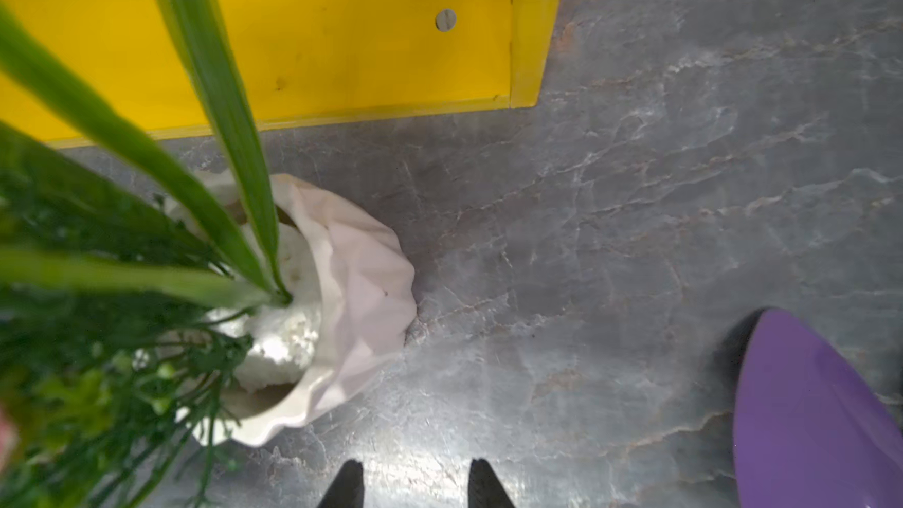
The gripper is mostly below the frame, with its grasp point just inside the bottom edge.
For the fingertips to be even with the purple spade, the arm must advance 1.1 inches.
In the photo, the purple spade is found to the right of the gripper.
